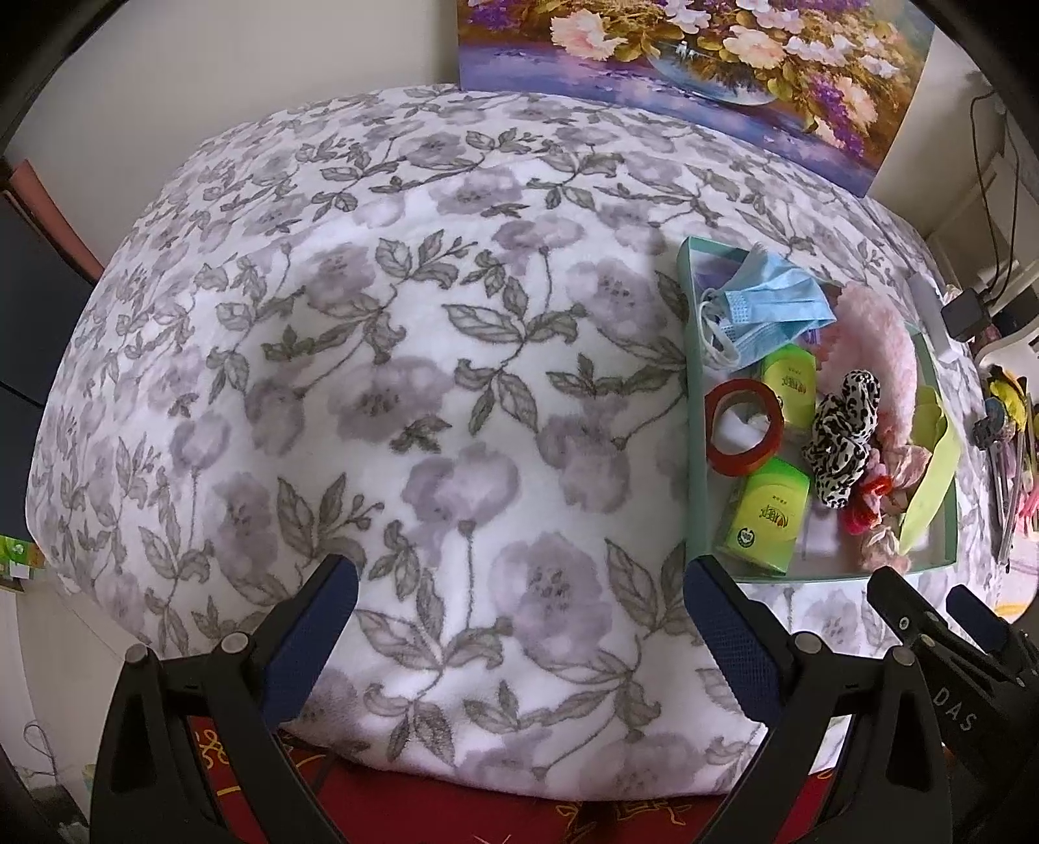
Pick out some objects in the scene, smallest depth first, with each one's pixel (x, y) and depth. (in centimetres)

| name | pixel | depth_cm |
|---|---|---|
| leopard print scrunchie | [837, 452] | 18.2 |
| green tissue pack | [763, 530] | 19.1 |
| blue face mask | [770, 300] | 20.0 |
| red tape roll | [729, 393] | 21.6 |
| green tissue pack | [789, 371] | 21.7 |

